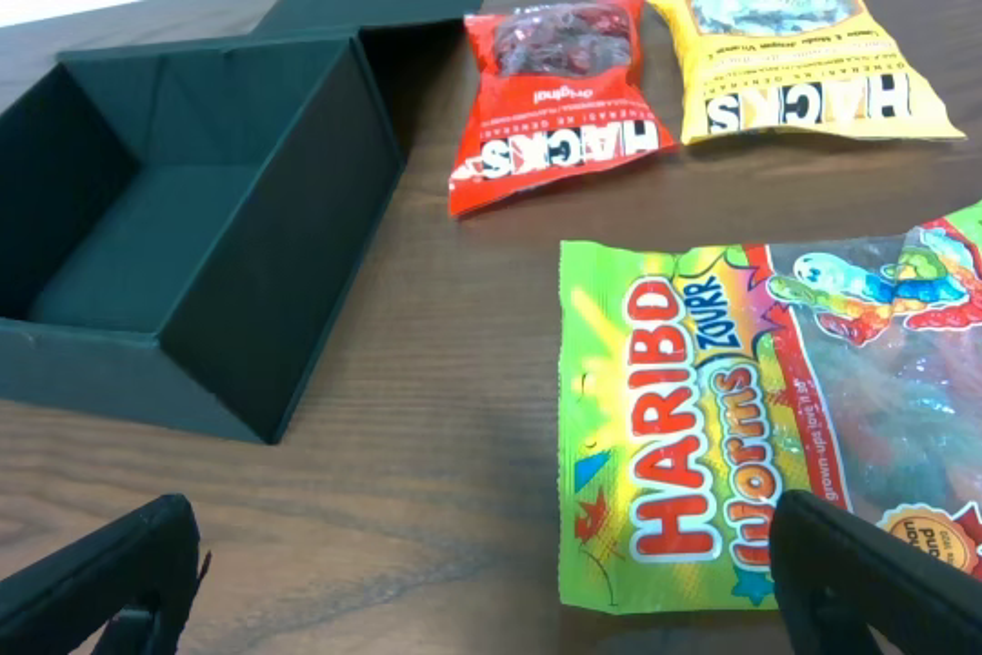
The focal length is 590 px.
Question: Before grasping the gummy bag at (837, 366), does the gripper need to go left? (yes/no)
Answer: no

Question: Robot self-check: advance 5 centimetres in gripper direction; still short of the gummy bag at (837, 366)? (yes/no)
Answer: yes

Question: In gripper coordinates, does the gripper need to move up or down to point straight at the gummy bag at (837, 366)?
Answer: down

